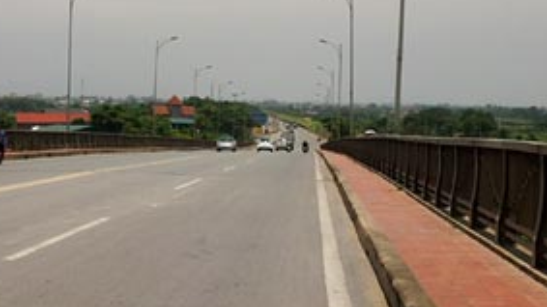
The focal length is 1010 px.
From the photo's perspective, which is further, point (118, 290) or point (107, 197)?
point (107, 197)

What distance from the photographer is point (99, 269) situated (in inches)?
427

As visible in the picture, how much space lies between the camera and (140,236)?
14069 mm

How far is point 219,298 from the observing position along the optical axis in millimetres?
9406

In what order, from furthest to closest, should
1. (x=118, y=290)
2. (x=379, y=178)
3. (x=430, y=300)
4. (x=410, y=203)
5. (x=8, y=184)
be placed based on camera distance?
(x=379, y=178) > (x=8, y=184) > (x=410, y=203) > (x=118, y=290) > (x=430, y=300)

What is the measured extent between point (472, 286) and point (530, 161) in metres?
2.30

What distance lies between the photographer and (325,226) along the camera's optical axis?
16722 mm

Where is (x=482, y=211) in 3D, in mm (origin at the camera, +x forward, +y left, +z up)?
(13852, -2842, -786)

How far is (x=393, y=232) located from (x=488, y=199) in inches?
52.8

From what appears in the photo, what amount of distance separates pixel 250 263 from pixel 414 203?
27.7 feet

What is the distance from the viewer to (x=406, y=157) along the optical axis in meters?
25.3

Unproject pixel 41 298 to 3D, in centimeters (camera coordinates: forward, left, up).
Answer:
(903, 205, -128)

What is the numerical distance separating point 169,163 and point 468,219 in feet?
91.8

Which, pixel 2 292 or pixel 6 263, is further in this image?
pixel 6 263

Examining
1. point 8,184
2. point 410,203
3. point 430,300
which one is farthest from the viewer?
point 8,184

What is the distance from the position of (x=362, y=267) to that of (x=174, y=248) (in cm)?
245

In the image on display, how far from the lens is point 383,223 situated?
601 inches

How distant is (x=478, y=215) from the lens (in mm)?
14161

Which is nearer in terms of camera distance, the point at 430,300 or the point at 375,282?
the point at 430,300

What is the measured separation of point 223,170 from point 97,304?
27208 millimetres

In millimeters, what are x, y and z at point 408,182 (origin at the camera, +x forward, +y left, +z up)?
(24357, -3245, -691)

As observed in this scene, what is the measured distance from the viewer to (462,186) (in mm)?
15903

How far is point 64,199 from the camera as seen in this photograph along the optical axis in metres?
19.8
